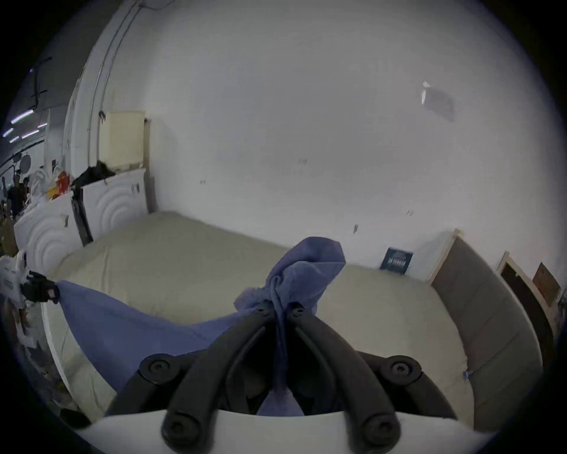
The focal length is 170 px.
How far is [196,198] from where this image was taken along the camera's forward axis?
1.06 meters

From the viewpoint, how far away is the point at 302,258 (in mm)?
123

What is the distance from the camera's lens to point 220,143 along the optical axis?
34.10 inches

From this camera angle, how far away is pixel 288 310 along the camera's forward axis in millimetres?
96

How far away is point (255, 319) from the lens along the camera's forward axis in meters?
0.08

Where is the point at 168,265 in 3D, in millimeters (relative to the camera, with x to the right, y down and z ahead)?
(-518, 171, 627)

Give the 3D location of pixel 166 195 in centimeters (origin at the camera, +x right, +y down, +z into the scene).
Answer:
(-95.9, -26.2, 114.7)

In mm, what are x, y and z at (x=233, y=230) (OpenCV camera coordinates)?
(-322, 21, 1048)

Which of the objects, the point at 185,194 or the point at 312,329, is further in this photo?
the point at 185,194

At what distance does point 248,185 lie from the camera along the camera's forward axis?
91.7 cm

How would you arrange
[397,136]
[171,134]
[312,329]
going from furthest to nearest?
[171,134] > [397,136] > [312,329]

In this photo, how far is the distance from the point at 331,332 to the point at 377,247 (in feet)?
3.02

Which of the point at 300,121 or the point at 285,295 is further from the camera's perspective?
the point at 300,121

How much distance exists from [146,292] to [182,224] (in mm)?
633

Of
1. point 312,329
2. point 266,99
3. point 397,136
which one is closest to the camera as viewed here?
point 312,329

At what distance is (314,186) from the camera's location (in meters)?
0.82

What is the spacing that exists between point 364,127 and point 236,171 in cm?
71.9

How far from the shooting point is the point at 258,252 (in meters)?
0.86

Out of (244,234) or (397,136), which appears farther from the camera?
(244,234)

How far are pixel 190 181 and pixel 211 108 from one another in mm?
511

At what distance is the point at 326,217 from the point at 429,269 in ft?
2.49

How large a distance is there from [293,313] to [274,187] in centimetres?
83.7

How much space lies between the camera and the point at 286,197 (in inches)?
34.78
